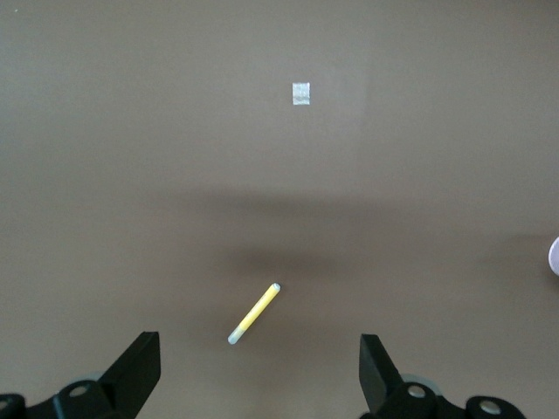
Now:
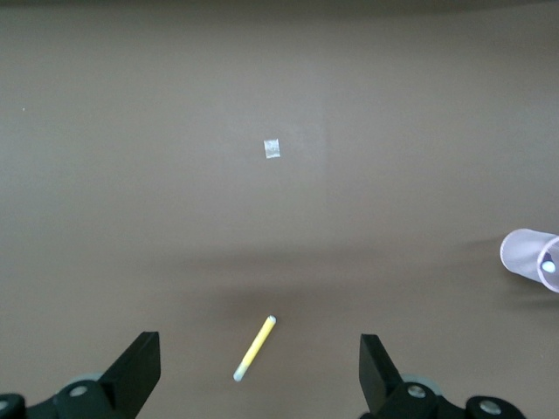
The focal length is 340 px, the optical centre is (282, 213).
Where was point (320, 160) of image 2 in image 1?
[355, 114]
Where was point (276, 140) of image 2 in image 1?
[307, 85]
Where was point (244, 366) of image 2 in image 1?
[241, 330]
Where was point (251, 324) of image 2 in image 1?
[254, 288]
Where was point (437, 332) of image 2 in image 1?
[455, 325]
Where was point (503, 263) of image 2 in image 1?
[550, 263]
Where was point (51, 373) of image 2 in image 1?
[44, 306]
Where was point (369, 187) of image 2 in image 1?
[408, 154]
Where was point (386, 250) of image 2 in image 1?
[415, 230]
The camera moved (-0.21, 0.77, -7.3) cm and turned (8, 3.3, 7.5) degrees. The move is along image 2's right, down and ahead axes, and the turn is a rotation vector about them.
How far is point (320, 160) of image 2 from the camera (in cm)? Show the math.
Match in image 1: (355, 114)
Lens distortion: small
Corrected for the turn = (355, 114) rotated by (-8, -3.3, -7.5) degrees = (323, 157)
Shift in x = 323 - 320 = 3 px, too small to triangulate
Estimated depth ≈ 57.9 cm
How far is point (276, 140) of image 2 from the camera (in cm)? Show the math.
Match in image 1: (307, 85)
Lens distortion: small
Corrected for the turn = (307, 85) rotated by (-8, -3.3, -7.5) degrees = (274, 136)
Shift in y = 136 - 140 = -4 px, too small to triangulate
Estimated depth ≈ 57.5 cm
